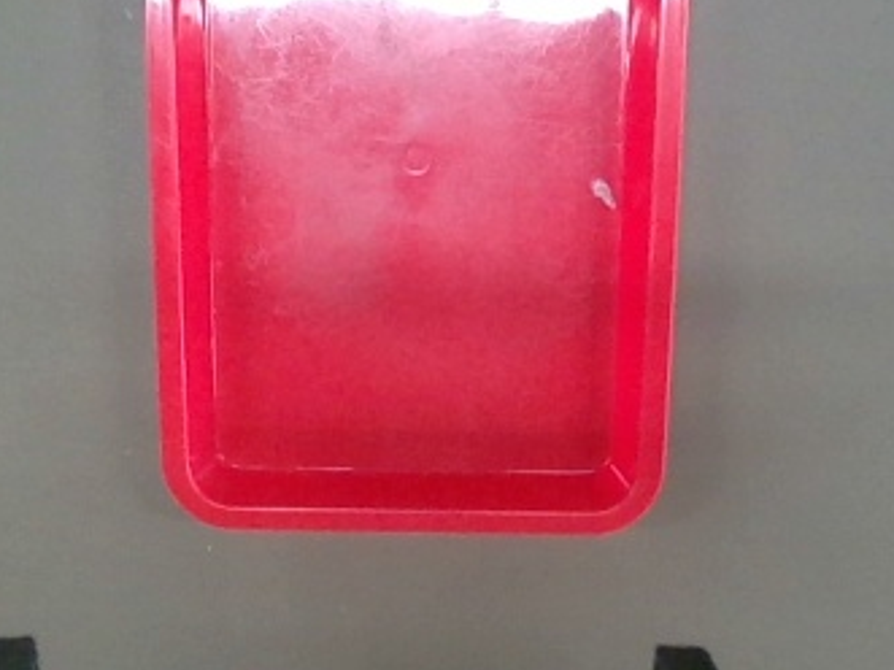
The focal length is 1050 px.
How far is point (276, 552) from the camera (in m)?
0.59
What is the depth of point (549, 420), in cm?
57.0
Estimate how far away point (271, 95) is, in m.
0.54
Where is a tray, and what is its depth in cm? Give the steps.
Location: (414, 74)
Edge pixels: (155, 203), (676, 203)
Size in pixels = 676 - 155 = 521 px
True size ~ 26.0 cm
Depth = focal length * true size / size in pixels = 1050 * 26.0 / 521 = 52.4 cm
